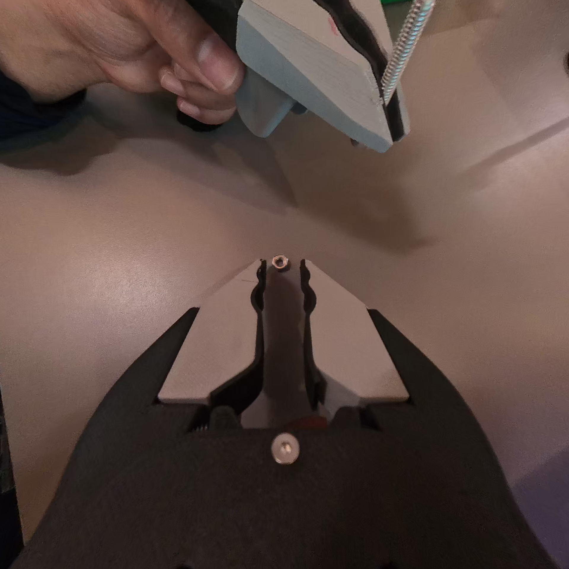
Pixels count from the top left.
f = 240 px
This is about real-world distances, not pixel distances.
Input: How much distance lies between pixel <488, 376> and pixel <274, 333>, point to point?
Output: I get 13.9 centimeters.
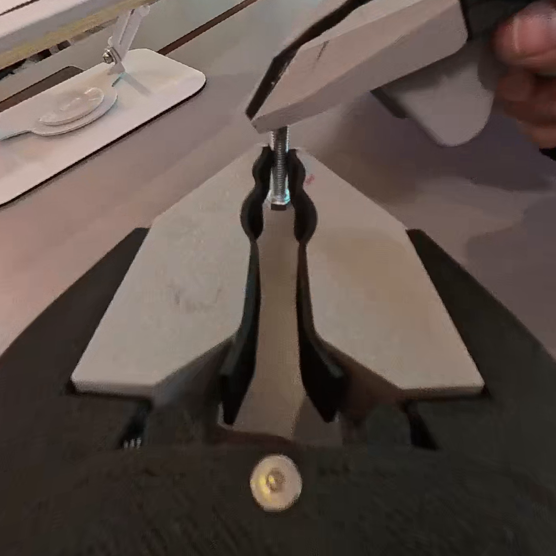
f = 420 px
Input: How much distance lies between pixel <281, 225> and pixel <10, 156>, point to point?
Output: I get 26.7 centimeters.
